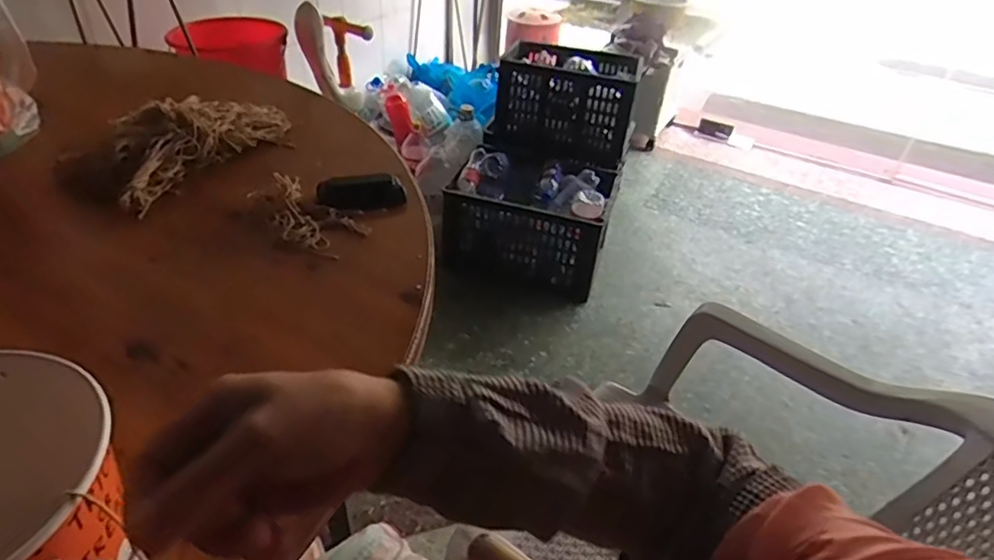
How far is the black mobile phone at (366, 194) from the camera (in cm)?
75.0
